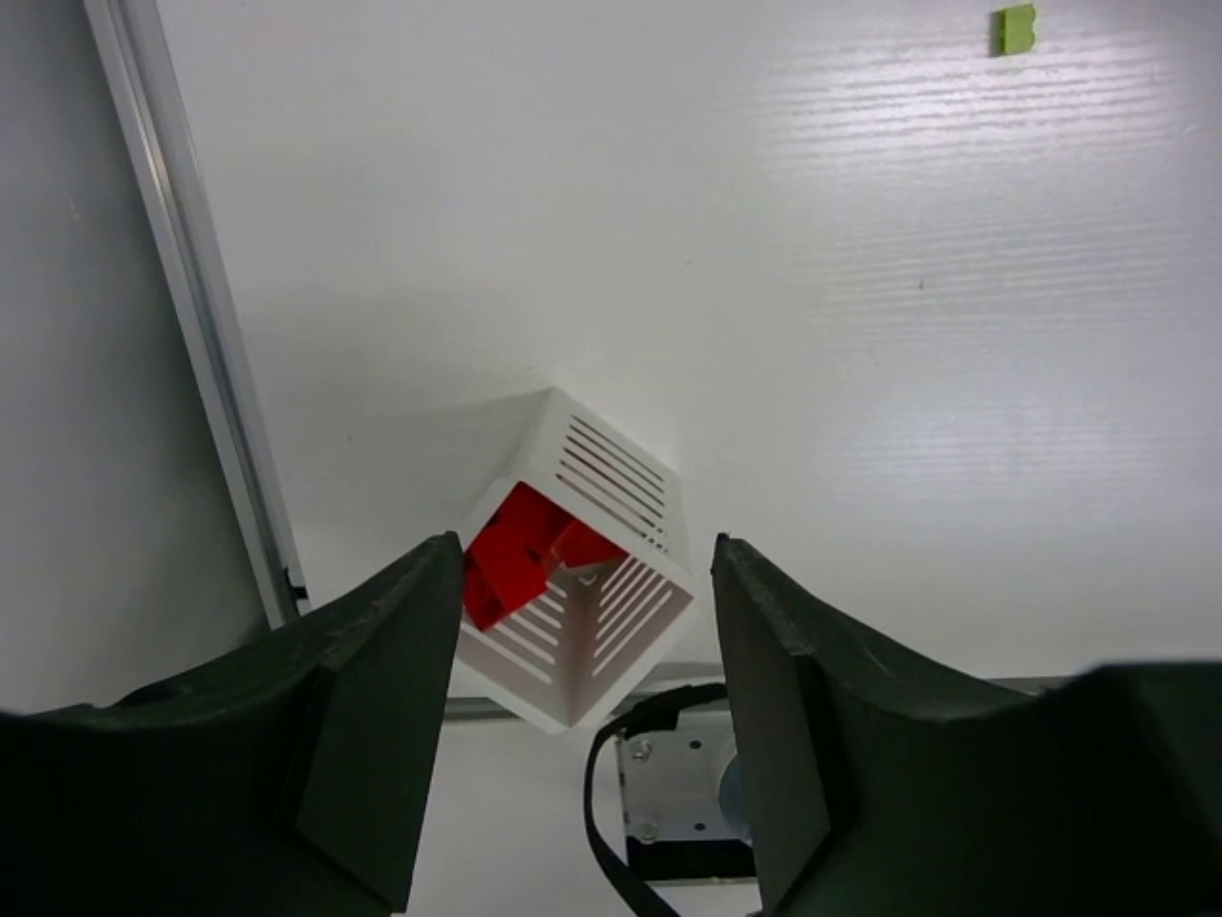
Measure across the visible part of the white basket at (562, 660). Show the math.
True size: about 12.5 cm
Edges: (494, 697), (652, 458)
Size in the image = sqrt((652 - 494)^2 + (697 - 458)^2) = 287 px
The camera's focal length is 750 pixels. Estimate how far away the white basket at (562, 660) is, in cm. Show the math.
Depth = focal length * true size / size in the image = 750 * 12.5 / 287 = 32.7 cm
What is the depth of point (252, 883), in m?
0.07
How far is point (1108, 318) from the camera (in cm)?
32.2
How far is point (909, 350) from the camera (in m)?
0.33
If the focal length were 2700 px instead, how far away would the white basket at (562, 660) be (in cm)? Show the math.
Depth = focal length * true size / size in the image = 2700 * 12.5 / 287 = 117.6 cm
